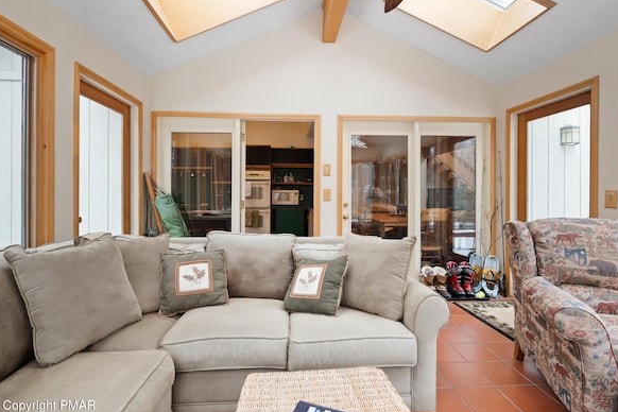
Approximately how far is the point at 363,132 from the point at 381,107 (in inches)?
13.1

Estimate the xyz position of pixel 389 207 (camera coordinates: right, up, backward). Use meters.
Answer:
(0.95, -0.02, -4.22)

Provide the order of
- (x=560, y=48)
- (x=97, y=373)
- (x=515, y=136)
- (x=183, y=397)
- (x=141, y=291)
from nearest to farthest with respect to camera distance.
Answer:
1. (x=97, y=373)
2. (x=183, y=397)
3. (x=141, y=291)
4. (x=560, y=48)
5. (x=515, y=136)

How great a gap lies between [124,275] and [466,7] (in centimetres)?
372

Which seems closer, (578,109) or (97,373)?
(97,373)

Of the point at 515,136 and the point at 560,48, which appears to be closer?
the point at 560,48

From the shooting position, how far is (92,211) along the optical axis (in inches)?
114

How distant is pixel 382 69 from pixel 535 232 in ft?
8.09

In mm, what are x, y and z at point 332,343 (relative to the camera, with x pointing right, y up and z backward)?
(117, -677, -1755)

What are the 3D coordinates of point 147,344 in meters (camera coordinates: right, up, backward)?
(-0.78, -0.66, -1.68)

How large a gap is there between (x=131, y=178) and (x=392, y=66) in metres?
3.09

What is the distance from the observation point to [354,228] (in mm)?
4140

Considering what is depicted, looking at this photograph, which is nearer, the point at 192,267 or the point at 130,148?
the point at 192,267

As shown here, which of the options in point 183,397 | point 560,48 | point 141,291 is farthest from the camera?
point 560,48

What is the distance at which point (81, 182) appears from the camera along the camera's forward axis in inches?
105

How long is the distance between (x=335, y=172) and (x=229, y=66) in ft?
5.42

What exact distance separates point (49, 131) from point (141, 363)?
1661 mm

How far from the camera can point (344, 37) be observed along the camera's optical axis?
12.9 ft

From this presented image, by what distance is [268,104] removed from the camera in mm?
3863

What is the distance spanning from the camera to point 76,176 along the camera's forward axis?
2495 millimetres

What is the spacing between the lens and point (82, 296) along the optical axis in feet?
5.11

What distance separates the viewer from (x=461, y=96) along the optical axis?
13.3ft

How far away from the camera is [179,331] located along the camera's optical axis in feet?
5.77
